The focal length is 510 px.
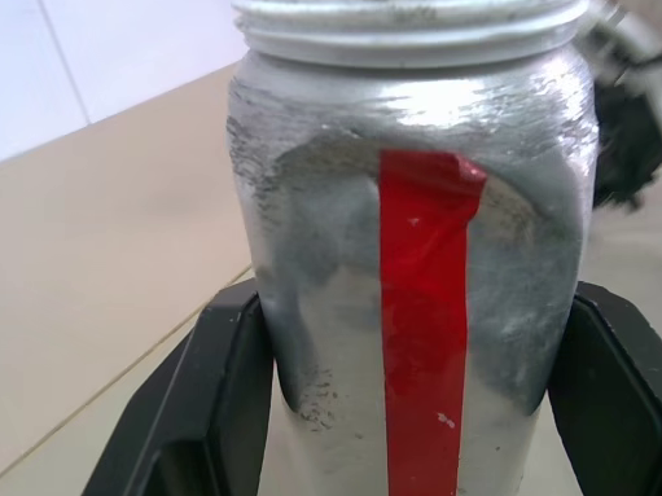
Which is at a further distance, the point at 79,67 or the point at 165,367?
the point at 79,67

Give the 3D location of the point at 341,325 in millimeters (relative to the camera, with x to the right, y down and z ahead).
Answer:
(1, 10, 68)

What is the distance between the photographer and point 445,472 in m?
0.081

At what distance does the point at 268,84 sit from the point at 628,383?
0.194ft

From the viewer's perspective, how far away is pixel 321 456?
0.284 ft

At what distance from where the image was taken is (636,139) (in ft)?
0.857

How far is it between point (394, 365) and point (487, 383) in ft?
0.047

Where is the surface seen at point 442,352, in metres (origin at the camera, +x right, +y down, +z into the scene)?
(0.015, 0.014, 0.067)

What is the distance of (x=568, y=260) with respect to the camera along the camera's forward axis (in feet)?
0.218

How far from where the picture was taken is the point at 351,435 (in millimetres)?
79

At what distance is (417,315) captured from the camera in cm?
6.5

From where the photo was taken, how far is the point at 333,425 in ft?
0.262

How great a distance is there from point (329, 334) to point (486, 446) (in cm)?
3.4

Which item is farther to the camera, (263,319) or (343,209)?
(263,319)

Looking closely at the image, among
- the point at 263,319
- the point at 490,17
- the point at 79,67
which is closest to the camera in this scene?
the point at 490,17

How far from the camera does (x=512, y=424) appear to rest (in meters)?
0.080

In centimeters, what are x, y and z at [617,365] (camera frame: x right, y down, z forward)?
(3.8, 1.6, 6.6)

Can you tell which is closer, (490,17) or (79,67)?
(490,17)

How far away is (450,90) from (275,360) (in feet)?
0.185

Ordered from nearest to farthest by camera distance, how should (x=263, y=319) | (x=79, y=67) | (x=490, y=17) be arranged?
(x=490, y=17) → (x=263, y=319) → (x=79, y=67)

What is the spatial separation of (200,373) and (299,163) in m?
0.031

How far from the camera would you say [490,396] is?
0.073 metres
